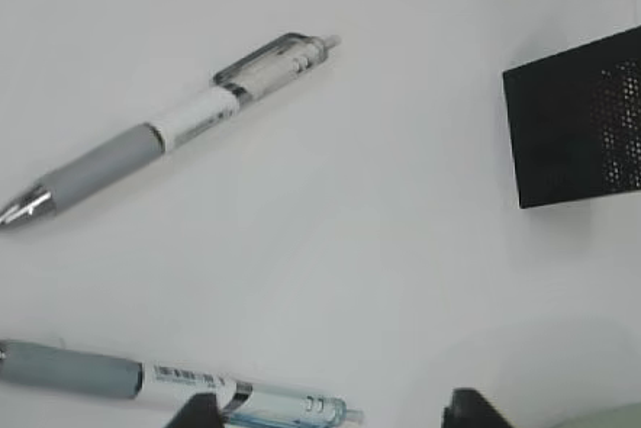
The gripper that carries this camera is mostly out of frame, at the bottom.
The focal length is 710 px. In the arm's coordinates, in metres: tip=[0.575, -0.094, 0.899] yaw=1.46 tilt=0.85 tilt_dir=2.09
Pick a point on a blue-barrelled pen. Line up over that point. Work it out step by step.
Blue-barrelled pen: pixel (139, 375)
Going straight down, the gripper lands at: (58, 363)
Gap right in the image ~ 0.024 m
Gap up in the image ~ -0.005 m
Image right, in the arm's axes = (cos(yaw), sin(yaw)) = (cos(1.46), sin(1.46)) = (0.111, 0.994)
Image up, in the arm's axes = (-sin(yaw), cos(yaw)) = (-0.994, 0.111)
Move = gap right * image right + gap up * image up = 0.024 * (0.111, 0.994) + (-0.005) * (-0.994, 0.111) = (0.008, 0.023) m
New position = tip + move = (0.575, -0.094) + (0.008, 0.023) = (0.583, -0.071) m
Length of the move = sqrt(0.008**2 + 0.023**2) = 0.024 m
Lined up before the move (within 0.02 m)? 0.024 >= 0.02, so no
